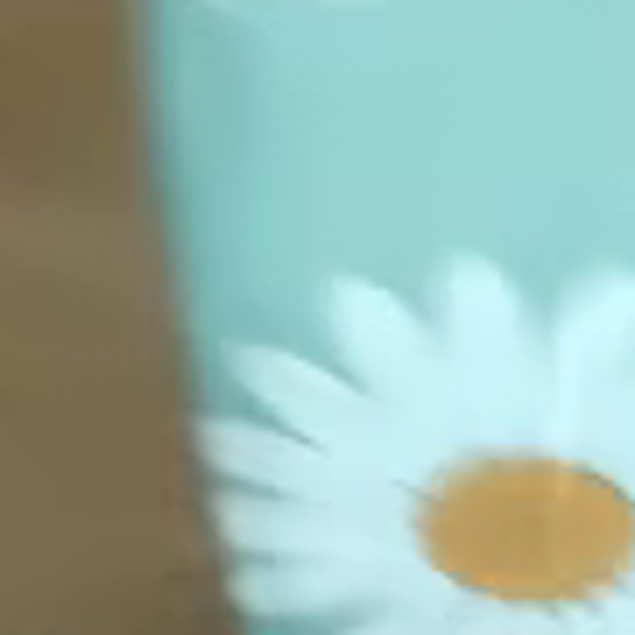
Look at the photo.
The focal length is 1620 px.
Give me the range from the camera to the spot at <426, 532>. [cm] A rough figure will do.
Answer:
Depth: 32 cm.
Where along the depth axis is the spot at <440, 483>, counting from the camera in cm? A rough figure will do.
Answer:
About 31 cm.
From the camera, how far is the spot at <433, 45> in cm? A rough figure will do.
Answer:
It's roughly 24 cm from the lens.
